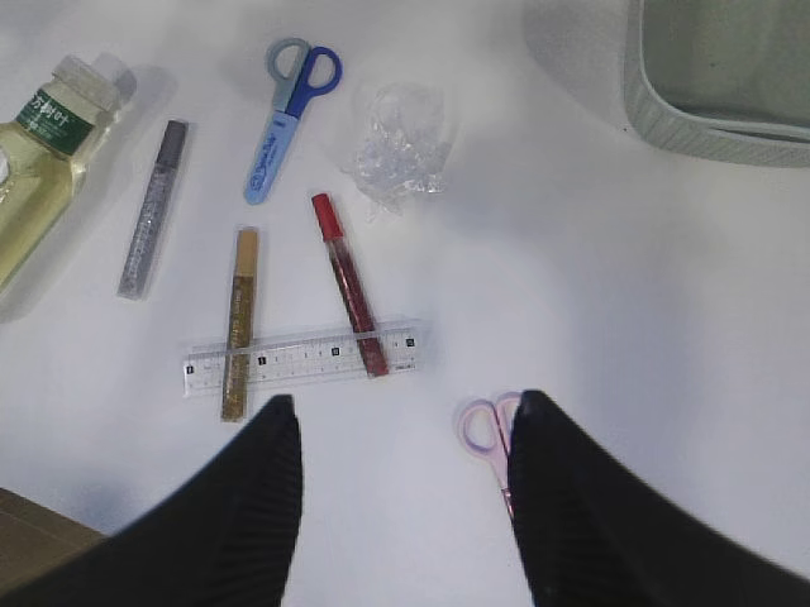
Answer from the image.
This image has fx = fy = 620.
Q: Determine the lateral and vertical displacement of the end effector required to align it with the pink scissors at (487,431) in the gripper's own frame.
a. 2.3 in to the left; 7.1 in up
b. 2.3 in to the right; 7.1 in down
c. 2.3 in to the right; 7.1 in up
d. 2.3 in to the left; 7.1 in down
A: b
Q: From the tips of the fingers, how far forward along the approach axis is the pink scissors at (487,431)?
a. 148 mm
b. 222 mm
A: b
